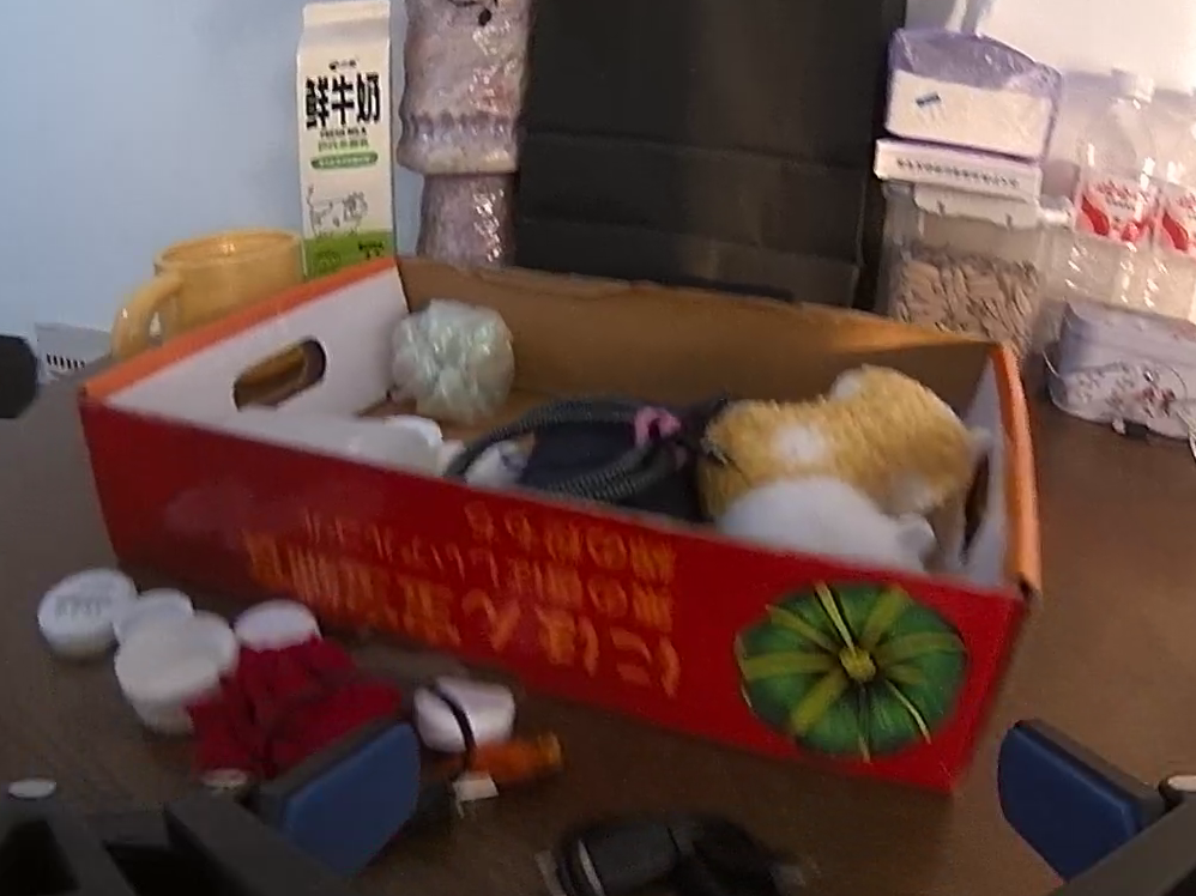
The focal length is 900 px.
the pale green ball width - 6.3 centimeters
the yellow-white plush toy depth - 30.4 centimeters
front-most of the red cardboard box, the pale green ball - the red cardboard box
